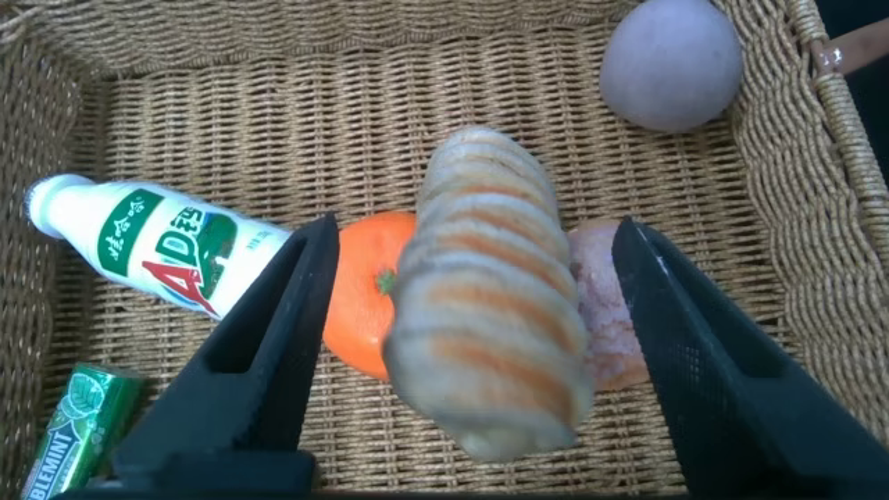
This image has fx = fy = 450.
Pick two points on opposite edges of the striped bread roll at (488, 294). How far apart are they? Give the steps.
Physical span ≈ 6.0 cm
Edge pixels: (398, 312), (574, 277)
Span in the image = √((574 − 398)² + (312 − 277)²) = 179 px
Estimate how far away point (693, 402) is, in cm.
8.8
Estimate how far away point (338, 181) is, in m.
0.26
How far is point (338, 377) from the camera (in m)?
0.23
